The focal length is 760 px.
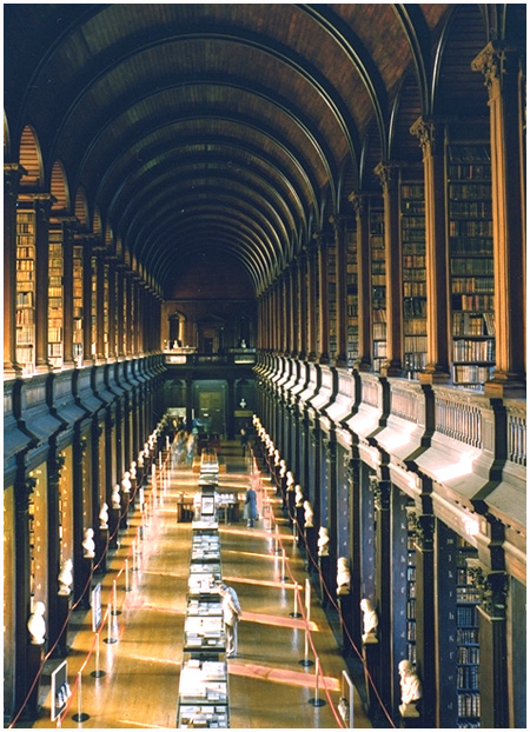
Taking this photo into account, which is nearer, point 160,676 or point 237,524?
point 160,676

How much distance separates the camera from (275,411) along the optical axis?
29.3 meters

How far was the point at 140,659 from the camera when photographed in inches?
462

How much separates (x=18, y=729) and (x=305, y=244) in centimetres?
1472

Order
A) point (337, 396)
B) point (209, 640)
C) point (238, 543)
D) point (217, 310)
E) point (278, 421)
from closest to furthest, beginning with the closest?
point (209, 640) → point (337, 396) → point (238, 543) → point (278, 421) → point (217, 310)

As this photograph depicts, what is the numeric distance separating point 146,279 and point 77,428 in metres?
20.4

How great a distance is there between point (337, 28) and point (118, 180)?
36.0ft

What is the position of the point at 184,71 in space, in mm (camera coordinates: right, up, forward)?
(-1812, 6626, 17062)

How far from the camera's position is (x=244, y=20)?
14.1 m

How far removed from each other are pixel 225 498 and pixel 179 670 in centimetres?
1036

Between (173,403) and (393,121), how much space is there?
1337 inches

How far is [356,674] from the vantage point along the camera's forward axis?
11.2 metres

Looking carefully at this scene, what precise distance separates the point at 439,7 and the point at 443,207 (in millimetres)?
2216

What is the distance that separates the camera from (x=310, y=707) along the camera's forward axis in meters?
9.84

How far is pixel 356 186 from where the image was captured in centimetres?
1298

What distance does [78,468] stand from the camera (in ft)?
49.2

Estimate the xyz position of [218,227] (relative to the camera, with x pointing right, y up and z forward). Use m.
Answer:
(-2.26, 6.73, 36.97)

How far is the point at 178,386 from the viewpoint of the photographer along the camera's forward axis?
43500mm

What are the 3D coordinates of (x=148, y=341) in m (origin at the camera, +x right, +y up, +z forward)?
(-5.66, 1.18, 37.09)

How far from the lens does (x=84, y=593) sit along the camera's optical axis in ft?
49.1

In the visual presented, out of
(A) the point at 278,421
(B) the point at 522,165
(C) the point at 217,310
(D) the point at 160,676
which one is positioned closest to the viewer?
(B) the point at 522,165

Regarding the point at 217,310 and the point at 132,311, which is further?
the point at 217,310

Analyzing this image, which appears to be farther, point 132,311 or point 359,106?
point 132,311
